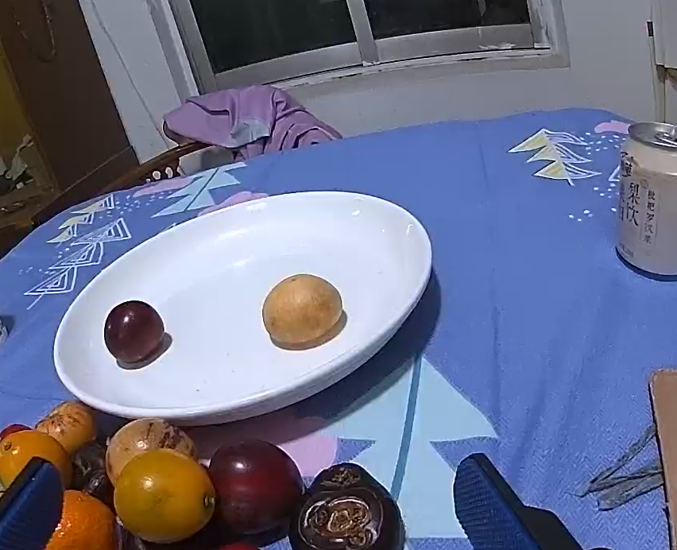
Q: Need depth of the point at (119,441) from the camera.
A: 0.191 m.
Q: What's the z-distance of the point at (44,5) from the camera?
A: 1.064 m.
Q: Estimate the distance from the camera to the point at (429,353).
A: 0.267 m.
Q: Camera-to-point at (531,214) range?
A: 0.382 m.
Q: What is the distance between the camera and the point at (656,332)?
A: 0.241 m.
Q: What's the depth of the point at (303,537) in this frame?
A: 0.163 m.
